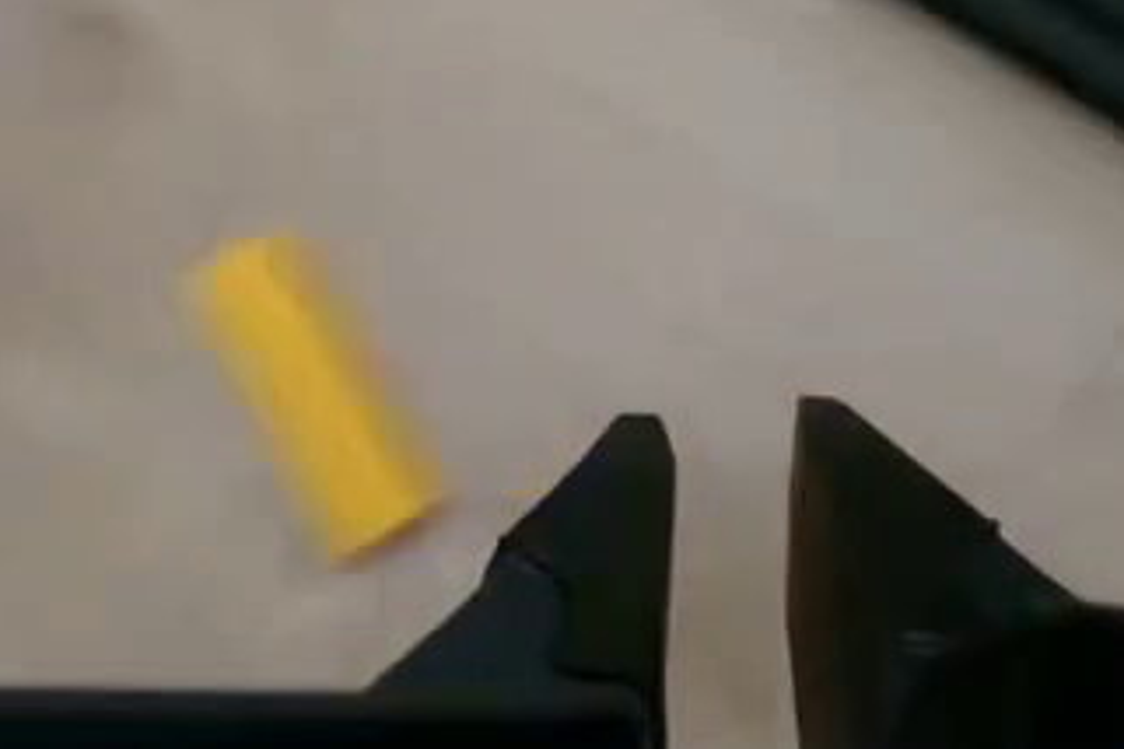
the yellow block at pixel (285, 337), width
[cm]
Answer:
2.8
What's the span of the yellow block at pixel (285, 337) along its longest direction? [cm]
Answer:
7.8
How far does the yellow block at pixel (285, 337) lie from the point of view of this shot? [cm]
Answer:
26.5
